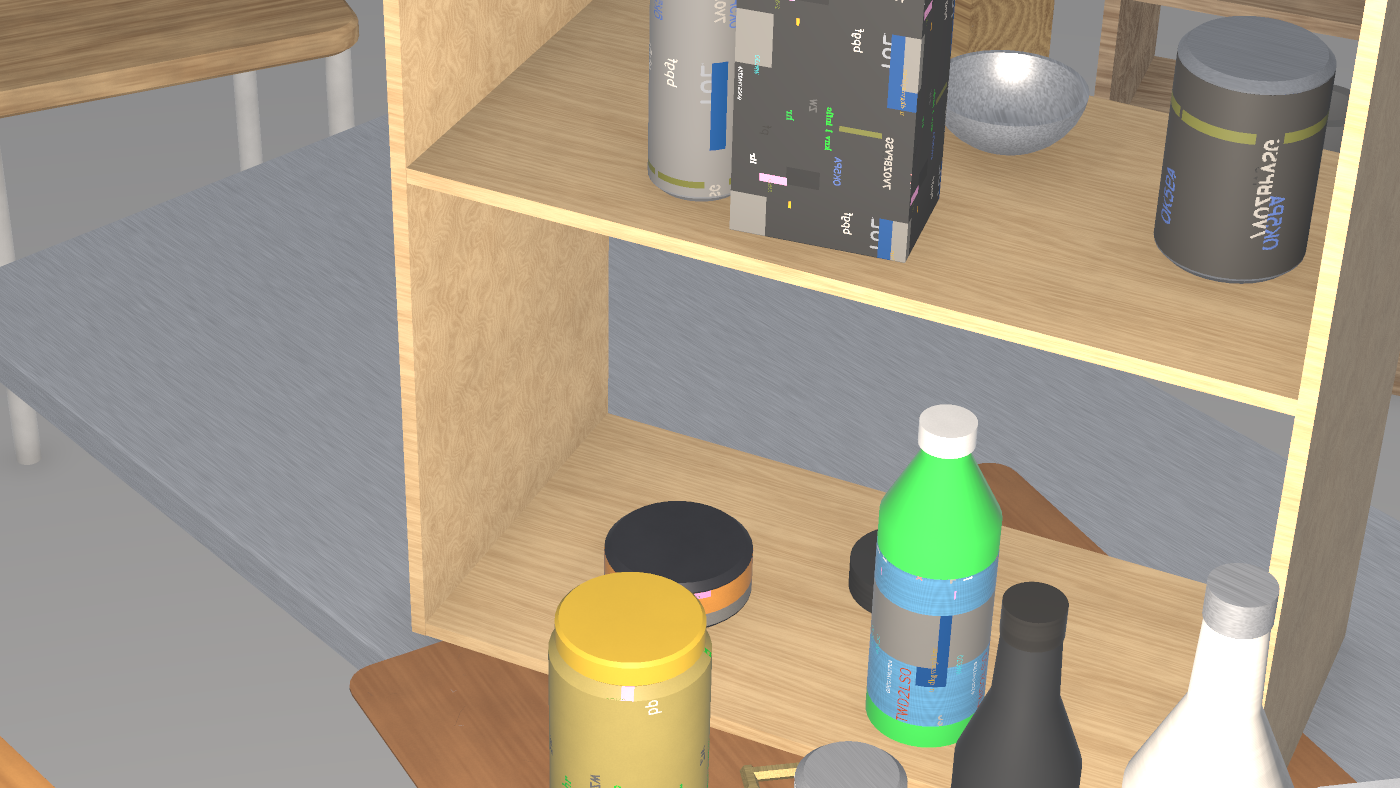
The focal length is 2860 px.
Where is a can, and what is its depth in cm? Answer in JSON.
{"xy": [686, 552], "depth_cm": 162.2}
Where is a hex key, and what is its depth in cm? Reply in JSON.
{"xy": [766, 773], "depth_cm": 152.7}
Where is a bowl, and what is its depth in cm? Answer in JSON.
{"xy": [1012, 100], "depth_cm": 150.9}
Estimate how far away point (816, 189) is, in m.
1.380
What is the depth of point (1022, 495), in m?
1.748
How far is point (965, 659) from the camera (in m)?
1.514
